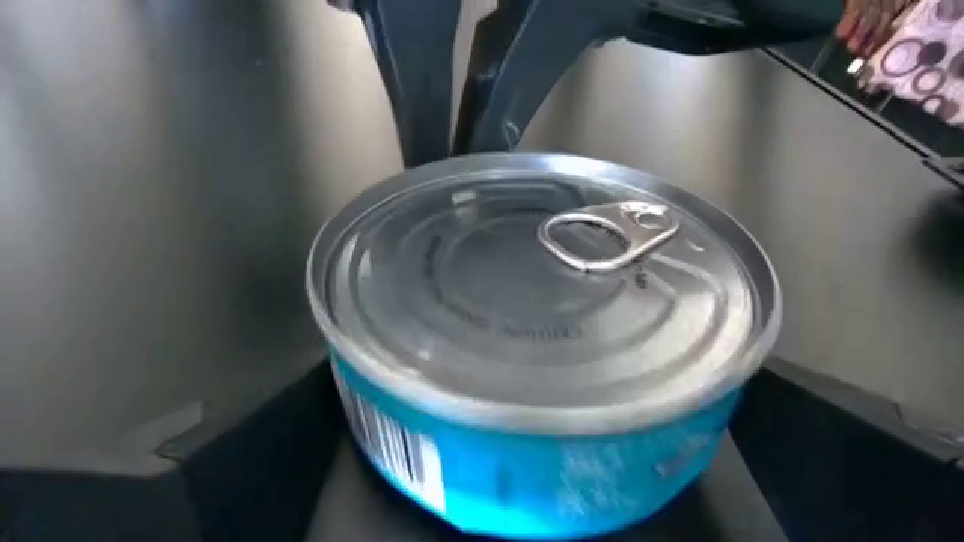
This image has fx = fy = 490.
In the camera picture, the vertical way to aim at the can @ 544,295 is up.
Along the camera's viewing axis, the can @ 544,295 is 3.2 inches out.
